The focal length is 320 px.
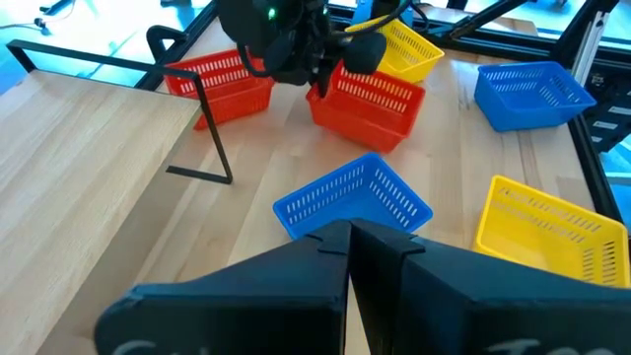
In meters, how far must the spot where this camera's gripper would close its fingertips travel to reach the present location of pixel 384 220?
0.330

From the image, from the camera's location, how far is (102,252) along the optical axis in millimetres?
234

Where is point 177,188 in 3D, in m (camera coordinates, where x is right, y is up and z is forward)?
(-0.197, -0.011, 0.447)

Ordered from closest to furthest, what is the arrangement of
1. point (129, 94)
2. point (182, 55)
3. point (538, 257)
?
point (129, 94), point (538, 257), point (182, 55)

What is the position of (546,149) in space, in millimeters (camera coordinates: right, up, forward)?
(377, 52, 520)

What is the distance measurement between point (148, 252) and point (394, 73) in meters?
0.457

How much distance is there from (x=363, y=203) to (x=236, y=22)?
27.1cm

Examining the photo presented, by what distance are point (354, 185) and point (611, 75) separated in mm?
623

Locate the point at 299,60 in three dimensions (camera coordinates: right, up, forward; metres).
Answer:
(-0.022, 0.138, 0.366)

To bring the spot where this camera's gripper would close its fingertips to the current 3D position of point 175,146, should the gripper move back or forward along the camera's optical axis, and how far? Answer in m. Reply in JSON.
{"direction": "forward", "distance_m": 0.189}

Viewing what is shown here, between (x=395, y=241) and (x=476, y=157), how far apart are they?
0.491 metres

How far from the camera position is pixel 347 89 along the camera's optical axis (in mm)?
554

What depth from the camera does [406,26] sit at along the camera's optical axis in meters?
0.607

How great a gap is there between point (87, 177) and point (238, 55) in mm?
344

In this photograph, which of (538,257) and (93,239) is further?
(538,257)

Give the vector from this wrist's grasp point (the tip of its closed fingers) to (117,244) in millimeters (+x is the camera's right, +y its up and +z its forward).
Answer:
(-164, -30, 134)

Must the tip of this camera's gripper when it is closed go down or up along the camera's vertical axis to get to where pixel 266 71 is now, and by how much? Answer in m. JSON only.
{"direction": "up", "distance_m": 0.147}

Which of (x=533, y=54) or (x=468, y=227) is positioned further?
(x=533, y=54)

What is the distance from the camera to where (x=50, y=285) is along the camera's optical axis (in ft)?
0.720

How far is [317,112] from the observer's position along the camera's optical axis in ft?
1.600

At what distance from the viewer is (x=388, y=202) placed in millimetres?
427

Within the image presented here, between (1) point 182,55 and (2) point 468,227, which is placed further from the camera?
(1) point 182,55

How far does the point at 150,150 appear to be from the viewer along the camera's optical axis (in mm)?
291

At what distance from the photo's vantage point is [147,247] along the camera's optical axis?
0.395 meters

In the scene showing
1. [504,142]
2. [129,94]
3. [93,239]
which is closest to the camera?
[93,239]

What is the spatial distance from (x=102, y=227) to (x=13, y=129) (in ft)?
0.496

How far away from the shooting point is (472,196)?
1.506 feet
